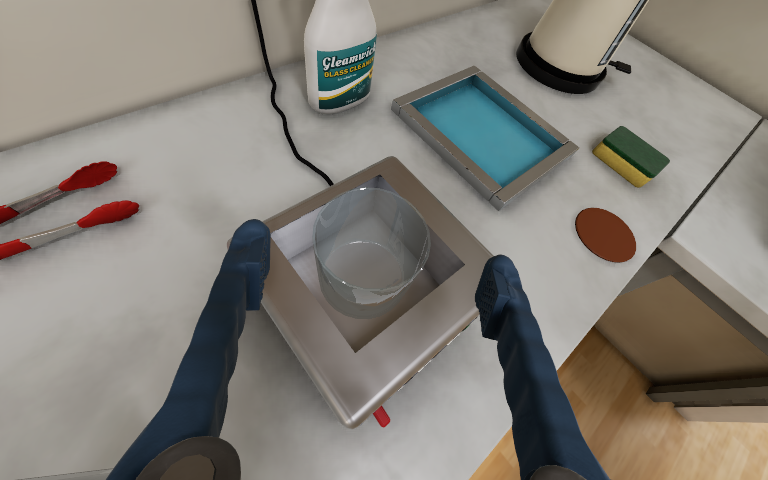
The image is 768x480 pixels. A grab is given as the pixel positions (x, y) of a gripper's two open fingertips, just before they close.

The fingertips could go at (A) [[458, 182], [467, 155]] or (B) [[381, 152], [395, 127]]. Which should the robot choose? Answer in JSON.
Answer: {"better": "A", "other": "misses"}

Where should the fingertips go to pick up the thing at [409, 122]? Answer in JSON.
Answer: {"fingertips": [[546, 153], [573, 162]]}

